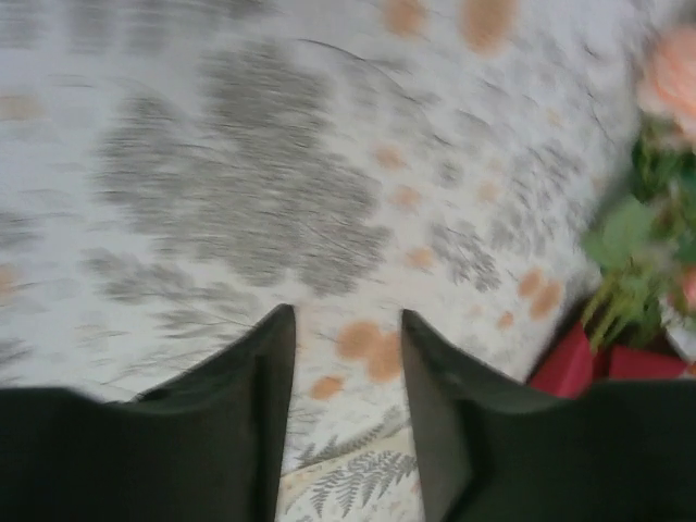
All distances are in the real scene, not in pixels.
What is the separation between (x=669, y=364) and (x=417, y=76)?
0.46m

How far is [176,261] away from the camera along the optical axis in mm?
193

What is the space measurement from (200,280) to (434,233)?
0.15 m

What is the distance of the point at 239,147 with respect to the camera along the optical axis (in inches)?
7.30

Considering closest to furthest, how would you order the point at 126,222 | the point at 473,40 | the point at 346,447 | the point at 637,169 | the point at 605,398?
the point at 605,398, the point at 126,222, the point at 473,40, the point at 346,447, the point at 637,169

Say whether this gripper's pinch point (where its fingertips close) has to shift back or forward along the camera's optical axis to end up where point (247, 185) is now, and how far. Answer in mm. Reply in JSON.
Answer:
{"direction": "forward", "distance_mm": 46}

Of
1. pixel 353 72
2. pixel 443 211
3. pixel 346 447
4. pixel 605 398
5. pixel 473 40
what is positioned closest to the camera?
pixel 605 398

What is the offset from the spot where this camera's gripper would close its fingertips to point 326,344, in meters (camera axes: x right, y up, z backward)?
(-0.012, -0.033, -0.118)

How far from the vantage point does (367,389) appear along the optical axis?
31.1cm

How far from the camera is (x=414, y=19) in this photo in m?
0.20

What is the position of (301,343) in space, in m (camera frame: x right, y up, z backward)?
(-0.025, -0.049, -0.256)

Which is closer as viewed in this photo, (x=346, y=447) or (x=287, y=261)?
(x=287, y=261)

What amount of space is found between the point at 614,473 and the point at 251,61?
0.18 meters

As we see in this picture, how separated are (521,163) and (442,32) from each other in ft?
0.38

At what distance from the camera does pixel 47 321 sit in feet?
0.58

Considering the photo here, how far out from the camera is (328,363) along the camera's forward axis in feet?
0.91

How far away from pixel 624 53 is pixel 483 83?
0.449 feet

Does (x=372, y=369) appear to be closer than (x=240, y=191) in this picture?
No

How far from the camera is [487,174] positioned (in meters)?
0.28

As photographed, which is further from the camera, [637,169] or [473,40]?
[637,169]

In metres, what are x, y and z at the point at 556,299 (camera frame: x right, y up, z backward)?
(0.203, -0.036, -0.404)

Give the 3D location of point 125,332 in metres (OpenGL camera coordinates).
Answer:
(-0.101, -0.033, -0.195)

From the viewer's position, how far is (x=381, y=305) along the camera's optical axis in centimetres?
27.8

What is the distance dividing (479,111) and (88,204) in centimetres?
20.8

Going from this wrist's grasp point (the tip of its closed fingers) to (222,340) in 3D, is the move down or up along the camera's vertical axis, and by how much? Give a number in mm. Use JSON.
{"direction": "down", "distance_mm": 23}

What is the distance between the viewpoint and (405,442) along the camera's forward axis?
37.4 centimetres

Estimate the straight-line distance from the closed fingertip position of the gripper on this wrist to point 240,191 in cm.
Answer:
8.3
